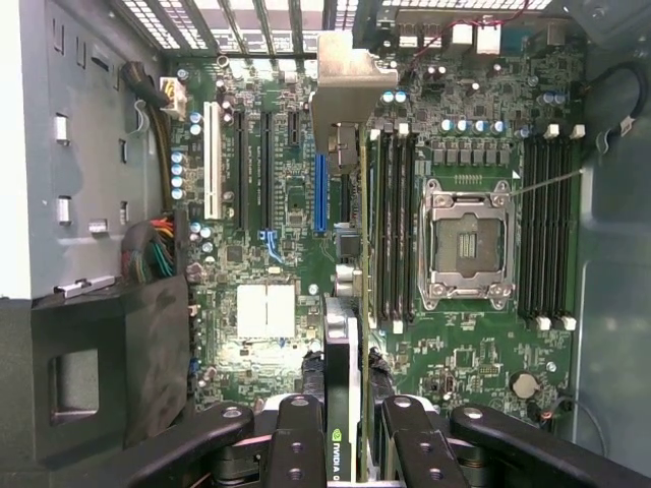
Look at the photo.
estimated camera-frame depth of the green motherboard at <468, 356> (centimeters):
32
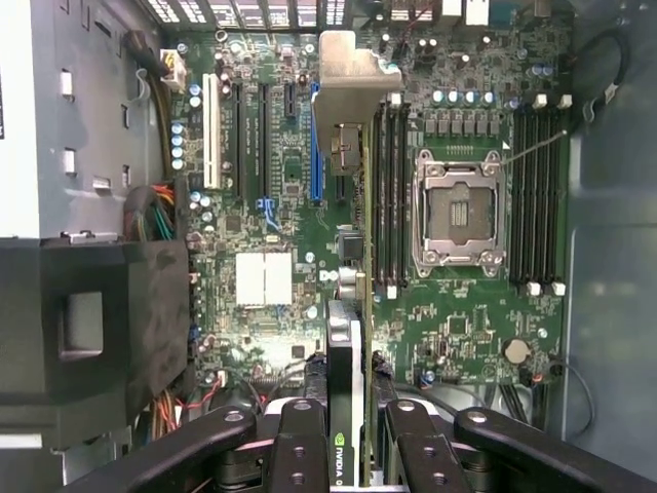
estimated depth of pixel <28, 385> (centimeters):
18
